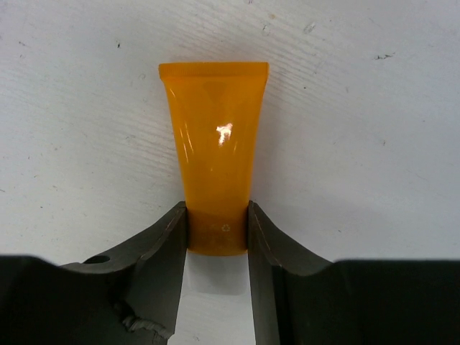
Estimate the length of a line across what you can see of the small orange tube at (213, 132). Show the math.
Physical size ≈ 8.9 cm
Edges: (213, 62), (213, 254)
Apparent size = 254 - 62 = 192 px
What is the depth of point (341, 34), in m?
0.121
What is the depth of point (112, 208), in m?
0.153
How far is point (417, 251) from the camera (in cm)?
16.2
